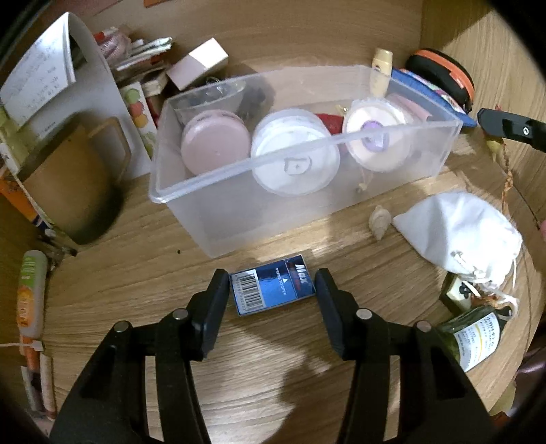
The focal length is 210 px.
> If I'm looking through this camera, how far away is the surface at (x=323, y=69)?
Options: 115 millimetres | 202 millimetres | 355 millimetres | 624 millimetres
202 millimetres
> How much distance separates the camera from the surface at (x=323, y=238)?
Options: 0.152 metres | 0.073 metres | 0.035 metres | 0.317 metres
0.152 metres
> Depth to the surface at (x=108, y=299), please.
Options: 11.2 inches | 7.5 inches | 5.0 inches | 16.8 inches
5.0 inches
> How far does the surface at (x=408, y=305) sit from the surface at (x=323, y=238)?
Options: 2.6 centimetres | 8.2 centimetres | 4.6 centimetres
8.2 centimetres
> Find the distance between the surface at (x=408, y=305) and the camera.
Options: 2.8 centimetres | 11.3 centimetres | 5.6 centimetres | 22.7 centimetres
11.3 centimetres
